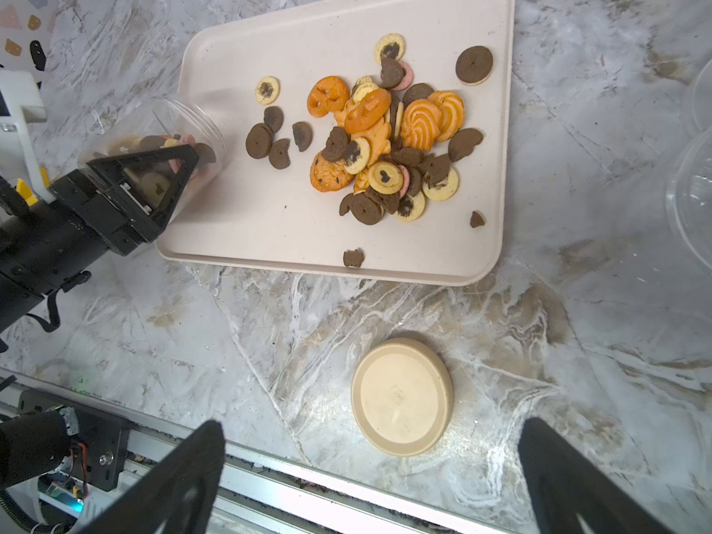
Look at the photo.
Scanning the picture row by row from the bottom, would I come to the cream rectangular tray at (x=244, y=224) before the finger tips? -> no
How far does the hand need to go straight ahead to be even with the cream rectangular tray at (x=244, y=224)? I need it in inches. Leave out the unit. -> 10.0
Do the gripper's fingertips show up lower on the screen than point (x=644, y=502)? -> no
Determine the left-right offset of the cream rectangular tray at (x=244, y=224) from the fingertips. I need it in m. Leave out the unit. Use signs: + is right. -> -0.142
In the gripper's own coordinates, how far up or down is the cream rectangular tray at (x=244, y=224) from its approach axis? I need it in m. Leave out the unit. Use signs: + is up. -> -0.031
